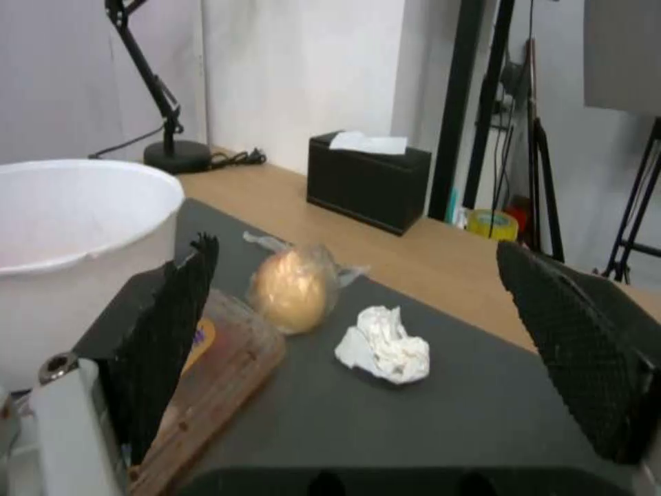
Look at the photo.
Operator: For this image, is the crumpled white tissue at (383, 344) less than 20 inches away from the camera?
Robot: yep
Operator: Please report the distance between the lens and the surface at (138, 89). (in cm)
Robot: That's 102 centimeters.
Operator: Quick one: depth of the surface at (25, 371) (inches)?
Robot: The depth is 10 inches.
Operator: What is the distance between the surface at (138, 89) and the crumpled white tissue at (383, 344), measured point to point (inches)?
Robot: 41 inches
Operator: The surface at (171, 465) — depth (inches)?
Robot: About 9 inches.
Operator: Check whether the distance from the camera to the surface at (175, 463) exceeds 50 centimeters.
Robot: nope
